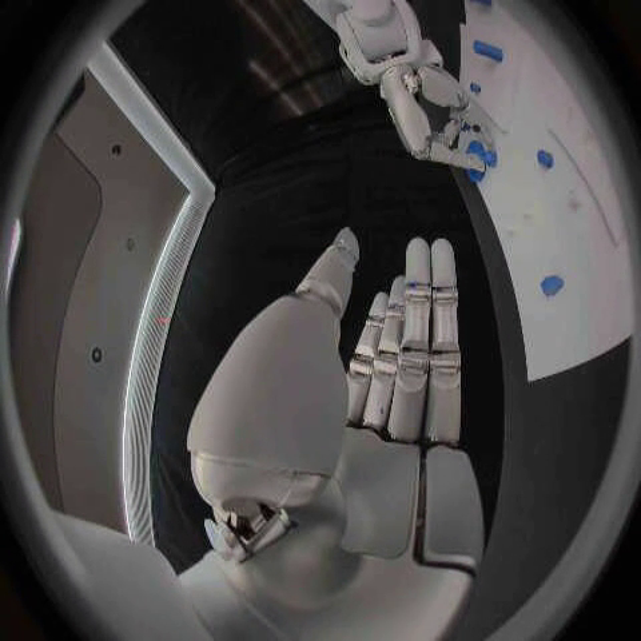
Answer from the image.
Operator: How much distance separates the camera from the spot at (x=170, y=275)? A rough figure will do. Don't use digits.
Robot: Forty-two inches
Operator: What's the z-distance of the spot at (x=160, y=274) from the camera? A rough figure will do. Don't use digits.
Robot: Forty-one inches
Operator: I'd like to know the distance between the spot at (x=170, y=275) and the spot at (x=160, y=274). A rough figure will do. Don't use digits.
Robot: Three inches
